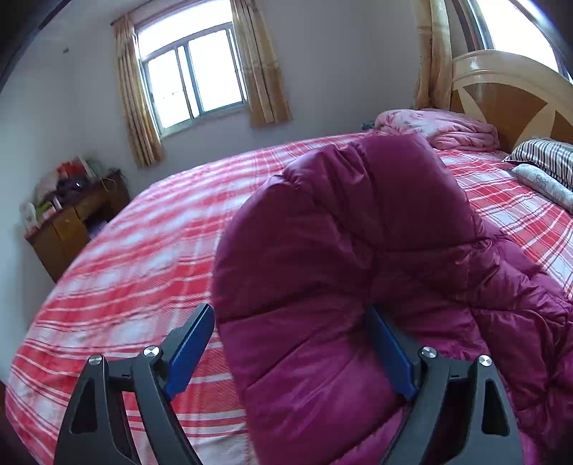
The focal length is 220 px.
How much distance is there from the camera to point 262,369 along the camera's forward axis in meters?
0.094

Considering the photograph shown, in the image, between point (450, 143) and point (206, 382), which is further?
point (450, 143)

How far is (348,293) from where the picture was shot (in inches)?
4.49

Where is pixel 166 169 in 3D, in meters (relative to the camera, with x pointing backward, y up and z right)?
(-1.867, 0.770, -1.219)

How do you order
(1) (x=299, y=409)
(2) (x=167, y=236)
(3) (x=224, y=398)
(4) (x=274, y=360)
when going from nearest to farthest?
(1) (x=299, y=409) → (4) (x=274, y=360) → (3) (x=224, y=398) → (2) (x=167, y=236)

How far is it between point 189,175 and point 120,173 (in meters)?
1.552

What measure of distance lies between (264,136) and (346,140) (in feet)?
3.656

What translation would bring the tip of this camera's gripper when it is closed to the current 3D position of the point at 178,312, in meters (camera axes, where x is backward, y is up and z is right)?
(-0.121, -0.051, -0.142)

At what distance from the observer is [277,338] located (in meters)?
0.101

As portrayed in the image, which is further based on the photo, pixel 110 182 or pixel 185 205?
pixel 110 182

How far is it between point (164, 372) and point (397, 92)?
2436 mm

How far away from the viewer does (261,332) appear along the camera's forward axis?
0.104 m

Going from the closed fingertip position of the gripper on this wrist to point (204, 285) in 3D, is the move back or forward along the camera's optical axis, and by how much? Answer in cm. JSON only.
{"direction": "forward", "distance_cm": 15.7}

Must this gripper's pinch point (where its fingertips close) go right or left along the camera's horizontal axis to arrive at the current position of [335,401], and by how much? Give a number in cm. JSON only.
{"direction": "right", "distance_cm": 2.1}

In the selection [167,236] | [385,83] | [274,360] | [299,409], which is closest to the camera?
[299,409]

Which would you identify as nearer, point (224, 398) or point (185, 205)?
point (224, 398)

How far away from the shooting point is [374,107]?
5.531 feet

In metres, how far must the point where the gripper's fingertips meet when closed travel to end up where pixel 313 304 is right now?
0.025

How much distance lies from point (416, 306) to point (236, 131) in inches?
81.46

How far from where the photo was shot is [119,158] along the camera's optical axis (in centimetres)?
167.8

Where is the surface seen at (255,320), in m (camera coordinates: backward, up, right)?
(-0.107, -0.038, -0.017)

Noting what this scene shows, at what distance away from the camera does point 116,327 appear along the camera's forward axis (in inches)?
9.48

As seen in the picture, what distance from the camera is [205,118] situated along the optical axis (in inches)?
66.13

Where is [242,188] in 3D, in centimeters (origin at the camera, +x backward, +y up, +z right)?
(-60.7, 16.6, -13.3)

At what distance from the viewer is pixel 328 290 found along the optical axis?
0.112 m

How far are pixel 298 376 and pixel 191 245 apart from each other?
1.175ft

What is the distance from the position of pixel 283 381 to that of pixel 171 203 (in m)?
0.727
